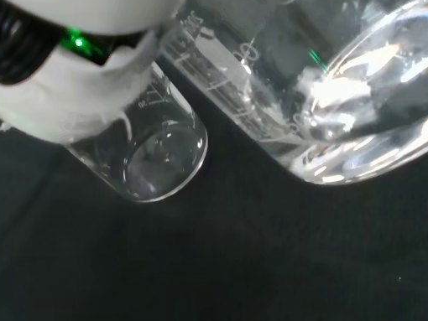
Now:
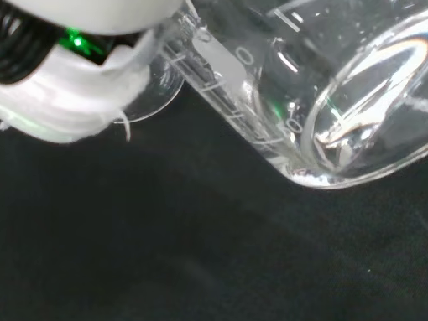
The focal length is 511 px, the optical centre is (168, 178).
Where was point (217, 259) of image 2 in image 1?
[248, 300]
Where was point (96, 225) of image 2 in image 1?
[138, 293]
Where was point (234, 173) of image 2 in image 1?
[255, 217]
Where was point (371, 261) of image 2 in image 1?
[400, 269]
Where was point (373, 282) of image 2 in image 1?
[406, 289]
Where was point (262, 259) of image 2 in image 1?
[290, 291]
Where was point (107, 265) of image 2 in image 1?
out of view
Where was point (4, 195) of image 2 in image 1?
[65, 285]
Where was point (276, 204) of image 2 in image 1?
[297, 235]
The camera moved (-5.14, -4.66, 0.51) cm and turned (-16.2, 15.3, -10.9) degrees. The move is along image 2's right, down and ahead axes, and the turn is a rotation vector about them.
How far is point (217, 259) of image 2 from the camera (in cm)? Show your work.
Same point in image 1: (248, 300)
Lens distortion: small
Without the rotation = (248, 300) rotated by (16.2, -15.3, 10.9) degrees = (100, 153)
Parallax in x = 100 − 217 = -117 px
Pixels from centre = 100 − 168 = -68 px
Depth = (focal length × move right − pixels from centre × move ahead) / parallax = (511 × (-5.14) − (-68) × 0.51) / (-117) = (-2626.54 − (-34.68)) / (-117) = -2591.86 / (-117) = 22.2 cm
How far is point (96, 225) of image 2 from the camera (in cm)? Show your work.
Same point in image 1: (138, 293)
Lens distortion: small
Without the rotation = (138, 293) rotated by (16.2, -15.3, 10.9) degrees = (-11, 127)
Parallax in x = -11 − 96 = -107 px
Pixels from centre = -11 − 168 = -179 px
Depth = (focal length × move right − pixels from centre × move ahead) / parallax = (511 × (-5.14) − (-179) × 0.51) / (-107) = (-2626.54 − (-91.29)) / (-107) = -2535.25 / (-107) = 23.7 cm
